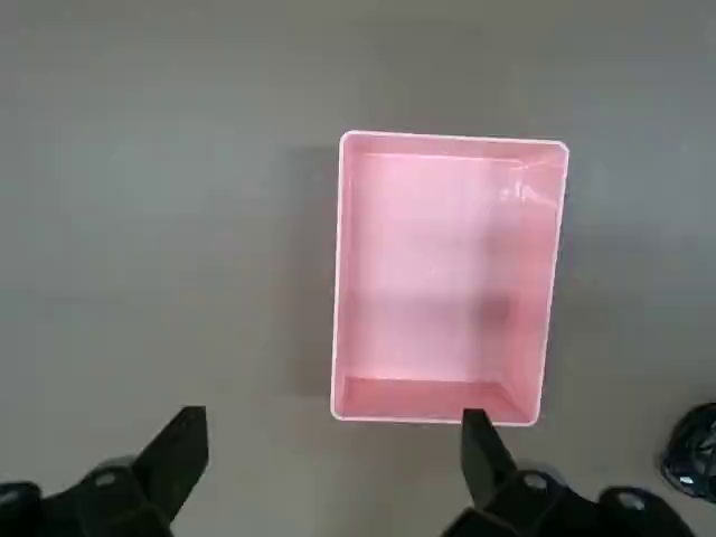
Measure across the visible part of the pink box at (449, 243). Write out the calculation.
Actual span ≈ 32.8 cm
Endpoints: (443, 422), (454, 137)
Span in the image = √((454 - 443)² + (422 - 137)²) = 285 px
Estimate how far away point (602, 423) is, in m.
0.61
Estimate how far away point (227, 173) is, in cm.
54.9
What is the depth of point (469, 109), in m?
0.54
